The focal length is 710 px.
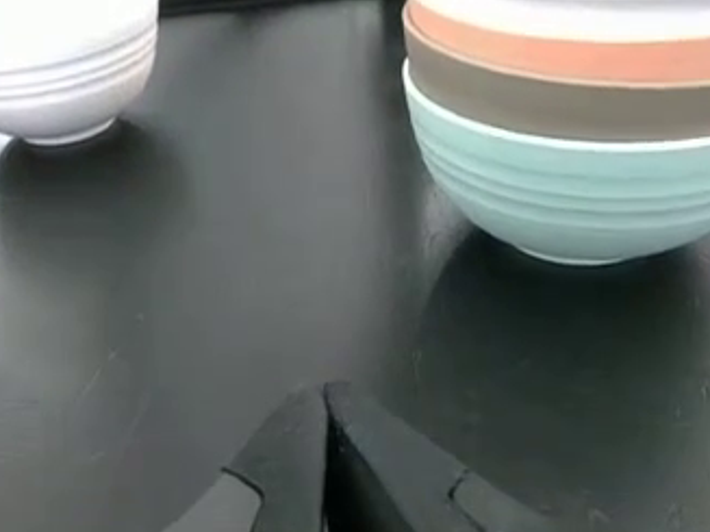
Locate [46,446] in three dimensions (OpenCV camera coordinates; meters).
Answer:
(-0.111, 0.065, 0.238)

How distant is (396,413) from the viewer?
247 mm

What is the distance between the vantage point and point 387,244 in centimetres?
32.9

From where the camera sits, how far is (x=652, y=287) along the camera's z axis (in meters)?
0.296

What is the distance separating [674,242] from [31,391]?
0.789ft

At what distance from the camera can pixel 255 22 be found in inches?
23.82

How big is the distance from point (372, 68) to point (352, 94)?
0.042m

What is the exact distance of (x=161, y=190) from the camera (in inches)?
15.04

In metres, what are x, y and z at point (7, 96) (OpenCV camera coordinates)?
(-0.196, -0.096, 0.376)

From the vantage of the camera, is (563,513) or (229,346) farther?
(229,346)

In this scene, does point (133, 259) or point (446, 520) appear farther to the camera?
point (133, 259)

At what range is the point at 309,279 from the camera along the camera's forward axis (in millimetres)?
310

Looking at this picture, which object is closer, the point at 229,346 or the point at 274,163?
the point at 229,346

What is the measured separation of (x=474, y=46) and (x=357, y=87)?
0.257 meters

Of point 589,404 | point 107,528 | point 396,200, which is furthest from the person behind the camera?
point 396,200

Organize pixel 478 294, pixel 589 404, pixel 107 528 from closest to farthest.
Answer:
pixel 107 528 → pixel 589 404 → pixel 478 294

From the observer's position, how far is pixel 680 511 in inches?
8.46

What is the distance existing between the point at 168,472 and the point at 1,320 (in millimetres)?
126

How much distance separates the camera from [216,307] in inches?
11.70

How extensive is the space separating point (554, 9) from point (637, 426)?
0.433 feet

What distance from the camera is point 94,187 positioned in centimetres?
38.9

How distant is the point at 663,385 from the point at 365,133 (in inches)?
8.84

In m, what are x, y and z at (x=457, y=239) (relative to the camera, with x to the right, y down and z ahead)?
(0.044, -0.011, 0.329)
